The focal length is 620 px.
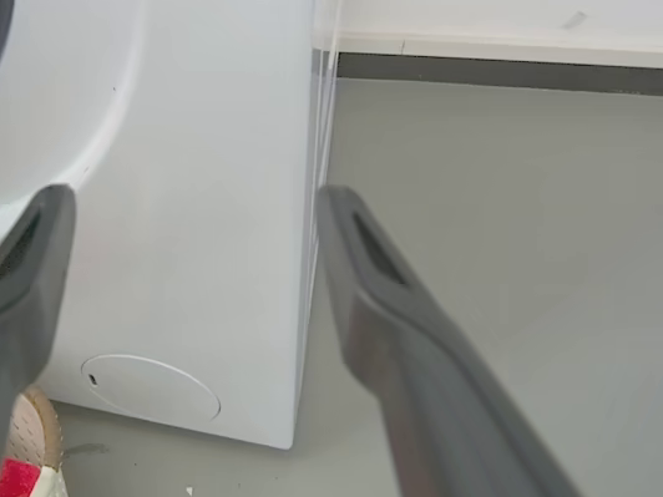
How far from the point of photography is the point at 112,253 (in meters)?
0.354

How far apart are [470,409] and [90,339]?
411 mm

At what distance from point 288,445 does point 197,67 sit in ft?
1.214

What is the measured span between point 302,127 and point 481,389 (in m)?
0.213

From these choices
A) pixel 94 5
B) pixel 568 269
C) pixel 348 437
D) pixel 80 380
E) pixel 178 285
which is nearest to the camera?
pixel 94 5

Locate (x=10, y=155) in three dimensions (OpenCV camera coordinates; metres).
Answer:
(-0.187, -0.053, 0.325)

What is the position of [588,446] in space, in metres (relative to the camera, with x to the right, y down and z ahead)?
(0.210, 0.164, 0.594)

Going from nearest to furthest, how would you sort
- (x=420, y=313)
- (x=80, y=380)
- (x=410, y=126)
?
(x=420, y=313), (x=80, y=380), (x=410, y=126)

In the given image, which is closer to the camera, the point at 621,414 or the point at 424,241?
the point at 621,414

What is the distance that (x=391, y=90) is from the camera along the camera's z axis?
36.53 inches

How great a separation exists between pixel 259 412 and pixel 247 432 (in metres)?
0.042

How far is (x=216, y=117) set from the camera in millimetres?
272

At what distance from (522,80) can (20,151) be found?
0.770 meters

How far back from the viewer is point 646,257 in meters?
0.737

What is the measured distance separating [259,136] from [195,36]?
0.058 metres

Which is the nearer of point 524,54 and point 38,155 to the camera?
point 38,155

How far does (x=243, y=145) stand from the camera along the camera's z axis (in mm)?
283

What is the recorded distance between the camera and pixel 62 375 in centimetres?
48.5

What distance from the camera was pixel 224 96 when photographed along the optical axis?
0.861ft

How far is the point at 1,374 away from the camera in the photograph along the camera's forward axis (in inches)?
2.82

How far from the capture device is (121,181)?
0.306 meters

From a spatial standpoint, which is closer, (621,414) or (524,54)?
(621,414)

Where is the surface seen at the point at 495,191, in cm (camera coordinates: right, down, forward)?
(19.3, -7.3, 79.5)
